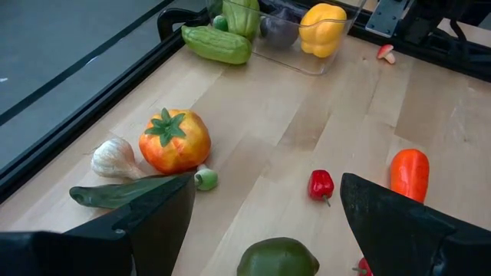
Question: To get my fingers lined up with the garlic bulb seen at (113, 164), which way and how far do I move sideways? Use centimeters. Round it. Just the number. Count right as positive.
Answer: -16

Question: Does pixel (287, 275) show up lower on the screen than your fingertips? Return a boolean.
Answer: true

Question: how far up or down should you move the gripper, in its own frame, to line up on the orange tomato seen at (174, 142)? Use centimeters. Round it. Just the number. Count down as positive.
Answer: 4

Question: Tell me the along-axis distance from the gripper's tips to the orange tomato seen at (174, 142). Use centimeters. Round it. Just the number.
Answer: 16

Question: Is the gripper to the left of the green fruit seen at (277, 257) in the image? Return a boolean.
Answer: true

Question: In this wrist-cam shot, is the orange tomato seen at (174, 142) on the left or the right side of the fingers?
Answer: left

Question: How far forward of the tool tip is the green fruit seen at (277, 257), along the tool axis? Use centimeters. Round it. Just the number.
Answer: 8

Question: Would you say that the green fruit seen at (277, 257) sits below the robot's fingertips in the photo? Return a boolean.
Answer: true

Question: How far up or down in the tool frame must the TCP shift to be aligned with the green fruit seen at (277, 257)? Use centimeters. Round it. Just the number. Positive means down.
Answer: 12

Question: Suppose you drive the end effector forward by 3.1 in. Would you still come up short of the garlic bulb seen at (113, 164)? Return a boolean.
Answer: true

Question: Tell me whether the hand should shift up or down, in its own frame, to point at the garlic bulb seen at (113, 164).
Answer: down

